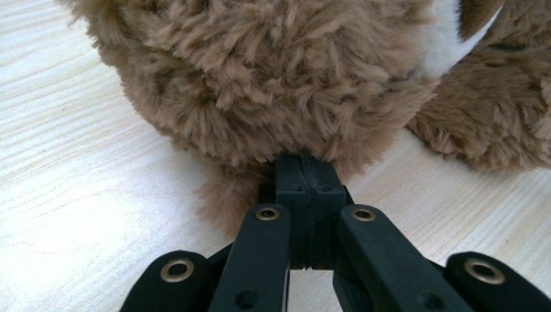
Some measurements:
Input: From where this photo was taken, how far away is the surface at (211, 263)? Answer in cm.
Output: The depth is 6.5 centimetres.
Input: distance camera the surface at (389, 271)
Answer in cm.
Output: About 5.3 centimetres from the camera.
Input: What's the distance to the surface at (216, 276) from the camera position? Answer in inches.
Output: I'd say 2.5 inches.
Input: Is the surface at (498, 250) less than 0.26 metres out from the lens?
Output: Yes
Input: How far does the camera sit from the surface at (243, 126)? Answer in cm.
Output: About 8.6 centimetres.
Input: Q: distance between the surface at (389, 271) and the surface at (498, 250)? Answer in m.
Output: That's roughly 0.105 metres.
